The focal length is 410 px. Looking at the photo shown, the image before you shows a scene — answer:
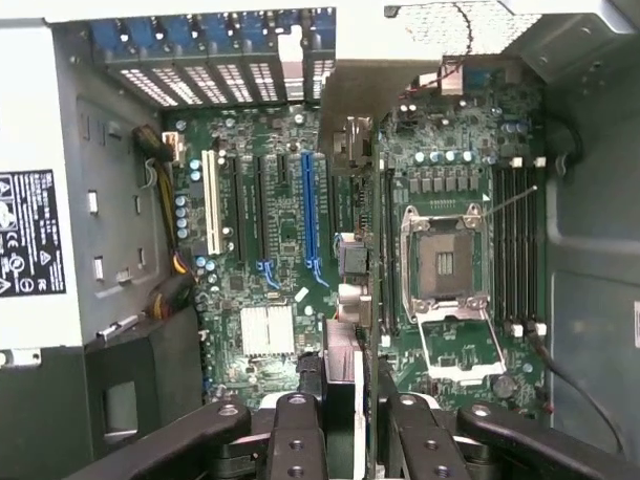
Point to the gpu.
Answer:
(355, 259)

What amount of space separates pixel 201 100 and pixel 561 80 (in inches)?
10.65

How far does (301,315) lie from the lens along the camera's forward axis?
14.20 inches

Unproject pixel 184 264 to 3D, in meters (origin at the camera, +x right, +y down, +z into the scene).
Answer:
(-0.106, 0.019, 0.322)

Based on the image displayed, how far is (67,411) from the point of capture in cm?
21.3

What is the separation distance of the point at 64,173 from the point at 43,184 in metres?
0.012

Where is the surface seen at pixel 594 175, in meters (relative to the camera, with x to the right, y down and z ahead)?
(0.203, -0.048, 0.303)

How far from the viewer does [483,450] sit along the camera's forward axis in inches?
3.72

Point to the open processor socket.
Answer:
[448,266]

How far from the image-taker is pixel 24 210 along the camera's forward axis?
0.210m

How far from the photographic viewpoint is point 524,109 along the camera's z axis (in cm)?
35.8

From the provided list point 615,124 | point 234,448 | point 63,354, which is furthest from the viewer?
point 615,124

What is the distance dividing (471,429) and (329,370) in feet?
0.137

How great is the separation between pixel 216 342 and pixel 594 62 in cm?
35.0

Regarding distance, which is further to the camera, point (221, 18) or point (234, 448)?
point (221, 18)

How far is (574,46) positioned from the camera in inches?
10.29

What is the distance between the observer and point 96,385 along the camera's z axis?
0.218 metres

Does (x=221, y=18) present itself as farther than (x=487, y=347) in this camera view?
No

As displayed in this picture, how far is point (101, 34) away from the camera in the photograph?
0.755ft
